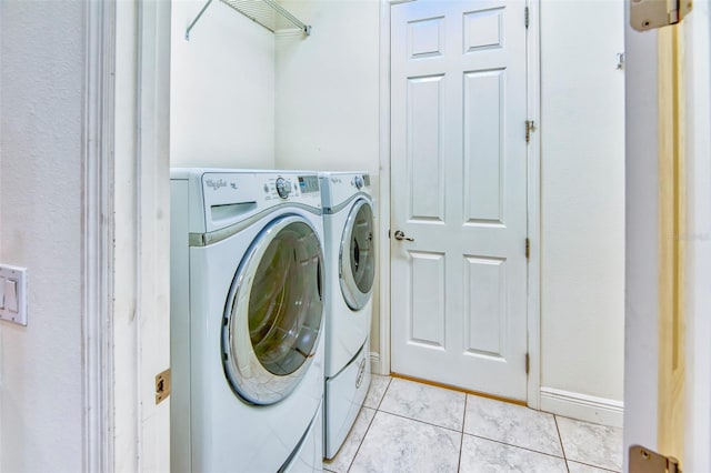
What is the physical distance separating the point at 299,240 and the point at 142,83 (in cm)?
78

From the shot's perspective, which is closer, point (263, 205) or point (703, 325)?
point (703, 325)

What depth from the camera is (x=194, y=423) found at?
0.95 m

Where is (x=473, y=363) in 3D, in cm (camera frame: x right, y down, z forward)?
(67, 72, 219)

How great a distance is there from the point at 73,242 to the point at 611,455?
211cm

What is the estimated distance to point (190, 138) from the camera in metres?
1.88

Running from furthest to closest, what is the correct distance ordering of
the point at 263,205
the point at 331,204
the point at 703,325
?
1. the point at 331,204
2. the point at 263,205
3. the point at 703,325

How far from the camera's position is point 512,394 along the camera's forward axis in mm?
2107

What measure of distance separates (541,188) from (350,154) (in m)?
1.09

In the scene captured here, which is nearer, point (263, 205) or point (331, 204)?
point (263, 205)

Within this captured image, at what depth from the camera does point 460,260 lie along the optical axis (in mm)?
2184

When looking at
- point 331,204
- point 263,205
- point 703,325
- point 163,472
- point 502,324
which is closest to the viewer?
point 703,325

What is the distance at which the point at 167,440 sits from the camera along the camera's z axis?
0.67 meters

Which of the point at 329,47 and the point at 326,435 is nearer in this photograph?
the point at 326,435

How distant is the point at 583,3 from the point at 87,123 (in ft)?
7.14

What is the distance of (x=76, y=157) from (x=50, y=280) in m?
0.20

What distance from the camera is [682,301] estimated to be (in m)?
0.53

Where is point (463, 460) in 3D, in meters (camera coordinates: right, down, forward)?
(0.46, 0.96, 1.66)

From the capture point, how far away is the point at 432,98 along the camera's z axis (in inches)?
86.0

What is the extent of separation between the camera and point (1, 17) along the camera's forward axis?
65cm

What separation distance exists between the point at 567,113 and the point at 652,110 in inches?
62.0

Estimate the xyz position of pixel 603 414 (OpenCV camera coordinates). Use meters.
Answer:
(1.22, 0.88, 1.90)

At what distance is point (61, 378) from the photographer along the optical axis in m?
0.61
